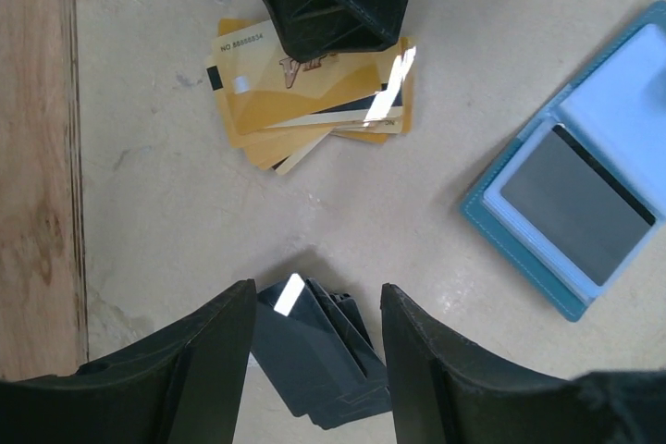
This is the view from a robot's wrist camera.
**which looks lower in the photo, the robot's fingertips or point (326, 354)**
point (326, 354)

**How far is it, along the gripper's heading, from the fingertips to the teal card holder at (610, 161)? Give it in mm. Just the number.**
98

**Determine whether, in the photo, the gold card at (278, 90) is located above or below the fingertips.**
above

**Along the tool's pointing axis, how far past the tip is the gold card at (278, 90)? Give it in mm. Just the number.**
122

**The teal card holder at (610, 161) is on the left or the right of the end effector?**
right

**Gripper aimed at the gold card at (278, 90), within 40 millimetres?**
yes

